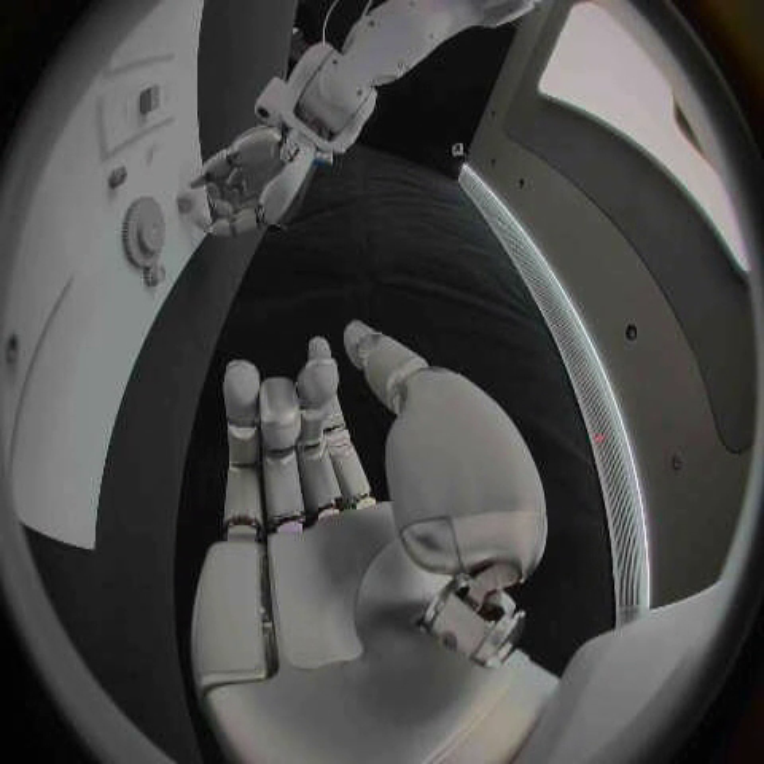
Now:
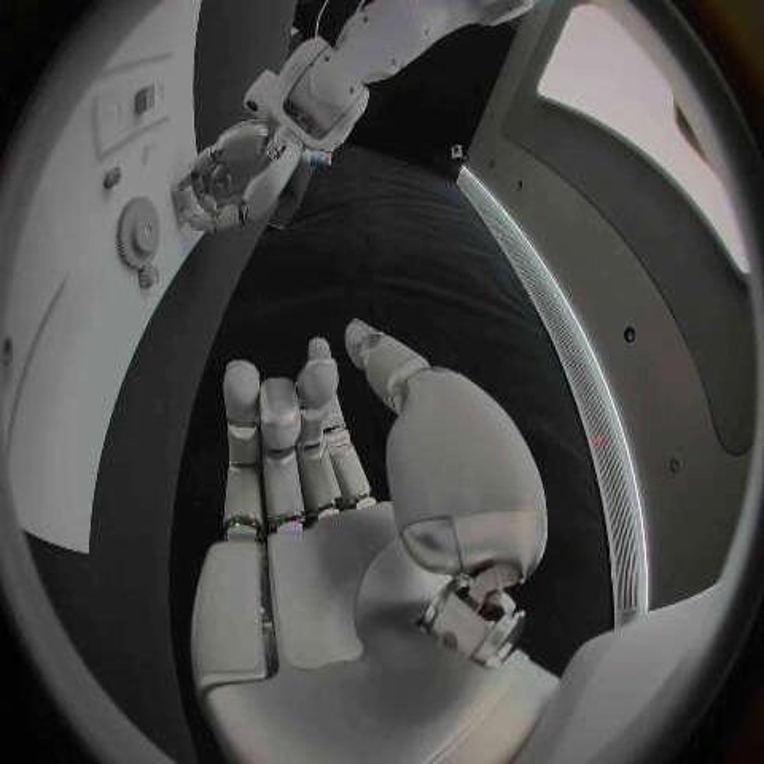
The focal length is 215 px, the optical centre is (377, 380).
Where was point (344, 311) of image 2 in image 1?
[345, 310]
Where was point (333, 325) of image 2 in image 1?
[334, 325]
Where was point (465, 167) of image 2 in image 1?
[466, 165]
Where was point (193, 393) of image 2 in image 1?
[196, 393]
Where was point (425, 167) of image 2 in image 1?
[426, 166]
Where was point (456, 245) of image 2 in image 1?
[456, 244]
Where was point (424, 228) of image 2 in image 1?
[425, 227]
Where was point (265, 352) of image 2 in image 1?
[265, 352]
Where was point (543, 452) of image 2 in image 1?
[544, 451]
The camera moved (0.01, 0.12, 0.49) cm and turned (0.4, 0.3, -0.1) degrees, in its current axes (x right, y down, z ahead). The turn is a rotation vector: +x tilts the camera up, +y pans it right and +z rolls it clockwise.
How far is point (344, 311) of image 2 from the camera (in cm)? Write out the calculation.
Same point in image 1: (345, 310)
Lens distortion: too large to triangulate
Depth ≈ 82.9 cm
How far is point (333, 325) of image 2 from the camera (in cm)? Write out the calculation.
Same point in image 1: (334, 325)
Lens distortion: too large to triangulate
Depth ≈ 78.7 cm
